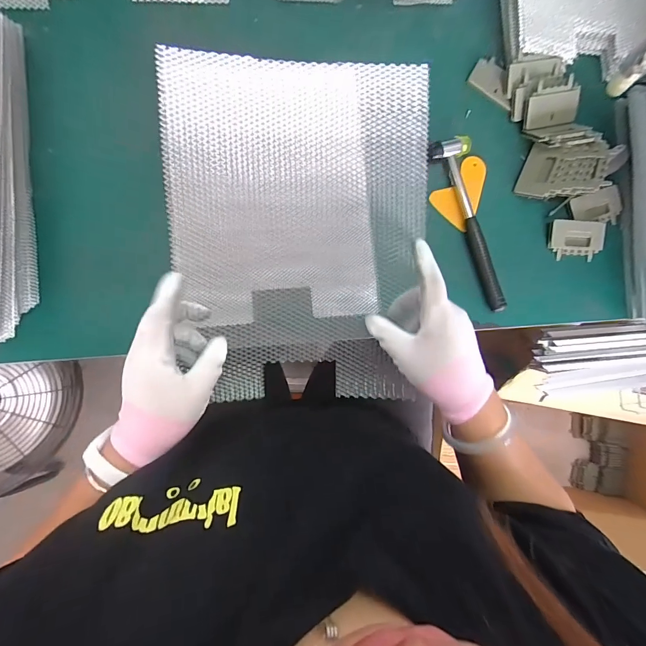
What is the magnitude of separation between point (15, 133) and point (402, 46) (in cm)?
49.5

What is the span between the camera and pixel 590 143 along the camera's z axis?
19.96 inches

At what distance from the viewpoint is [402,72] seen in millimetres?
342

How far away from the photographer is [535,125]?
511 mm

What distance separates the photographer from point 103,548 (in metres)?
0.236

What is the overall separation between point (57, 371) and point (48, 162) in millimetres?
683

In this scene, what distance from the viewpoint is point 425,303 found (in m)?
0.343

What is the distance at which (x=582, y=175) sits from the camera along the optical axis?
1.659ft

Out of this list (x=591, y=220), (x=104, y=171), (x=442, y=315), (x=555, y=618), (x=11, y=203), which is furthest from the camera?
(x=591, y=220)

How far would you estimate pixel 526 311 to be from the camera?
1.861 ft

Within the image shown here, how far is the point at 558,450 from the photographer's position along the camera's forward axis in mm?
1100

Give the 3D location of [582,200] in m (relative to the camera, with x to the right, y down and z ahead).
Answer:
(0.378, -0.178, 0.523)

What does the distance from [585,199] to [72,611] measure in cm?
71.0

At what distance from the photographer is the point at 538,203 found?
533 millimetres

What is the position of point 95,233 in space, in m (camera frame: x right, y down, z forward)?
(-0.296, -0.116, 0.467)

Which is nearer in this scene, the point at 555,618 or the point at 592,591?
the point at 555,618

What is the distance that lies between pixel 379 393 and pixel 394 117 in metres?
0.280

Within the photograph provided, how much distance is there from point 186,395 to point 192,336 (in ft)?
0.209

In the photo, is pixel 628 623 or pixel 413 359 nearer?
pixel 628 623

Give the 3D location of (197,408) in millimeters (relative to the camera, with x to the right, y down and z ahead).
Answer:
(-117, 79, 334)

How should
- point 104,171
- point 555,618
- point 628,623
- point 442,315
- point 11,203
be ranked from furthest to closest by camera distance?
point 104,171 → point 11,203 → point 442,315 → point 628,623 → point 555,618

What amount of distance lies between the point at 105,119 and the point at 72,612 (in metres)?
0.513

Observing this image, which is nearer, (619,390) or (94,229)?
(94,229)
